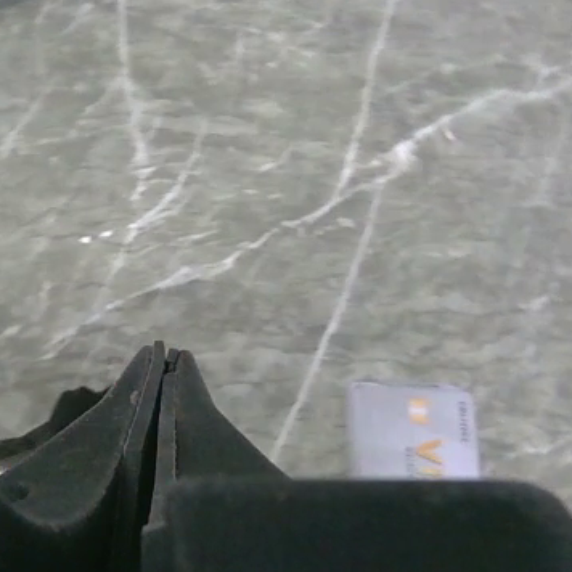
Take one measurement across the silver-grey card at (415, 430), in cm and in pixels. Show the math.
Actual size ≈ 5.8 cm
Endpoints: (349, 430), (476, 430)
Apparent size = 476 - 349 = 127 px
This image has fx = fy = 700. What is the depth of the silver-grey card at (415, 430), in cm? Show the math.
Depth = focal length × actual size / apparent size = 700 × 5.8 / 127 = 32.0 cm
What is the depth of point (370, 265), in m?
0.35
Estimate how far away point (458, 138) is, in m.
0.38
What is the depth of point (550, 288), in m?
0.36
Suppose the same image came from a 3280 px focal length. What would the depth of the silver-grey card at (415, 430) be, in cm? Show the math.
Depth = focal length × actual size / apparent size = 3280 × 5.8 / 127 = 149.8 cm
